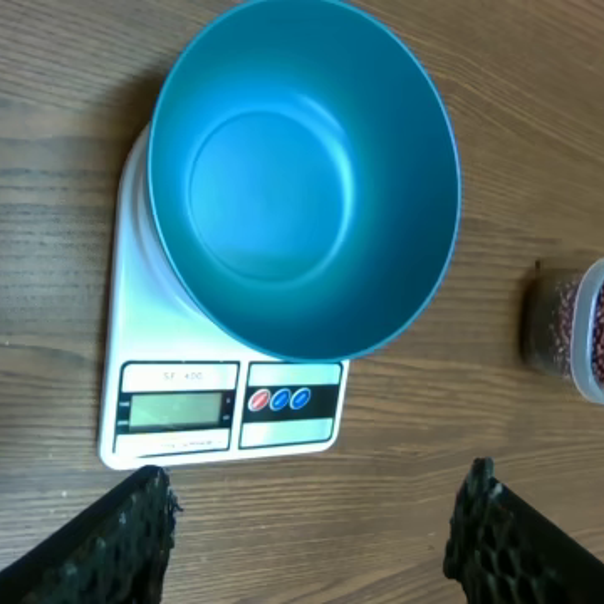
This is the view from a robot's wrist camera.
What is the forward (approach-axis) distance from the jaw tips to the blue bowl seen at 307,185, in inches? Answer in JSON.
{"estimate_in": 9.5}
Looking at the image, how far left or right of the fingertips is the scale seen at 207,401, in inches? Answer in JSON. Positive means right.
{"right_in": -2.6}
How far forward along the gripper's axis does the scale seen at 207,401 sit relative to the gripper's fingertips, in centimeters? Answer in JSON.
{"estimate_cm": 18.6}
